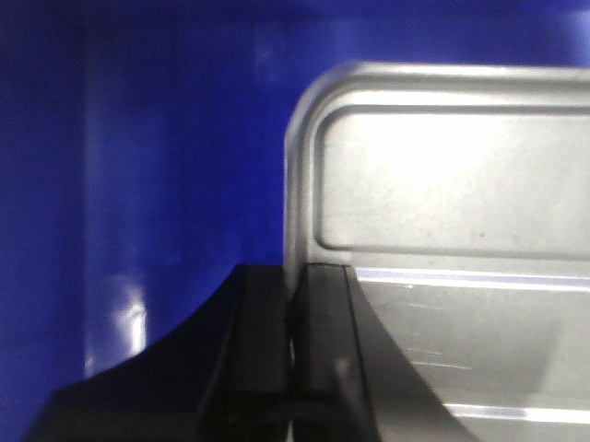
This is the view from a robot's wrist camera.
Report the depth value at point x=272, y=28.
12.7 inches.

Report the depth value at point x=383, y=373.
2.9 inches.

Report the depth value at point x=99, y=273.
11.9 inches.

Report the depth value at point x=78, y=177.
12.1 inches.

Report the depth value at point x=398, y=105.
4.6 inches.

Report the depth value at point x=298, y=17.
12.6 inches.

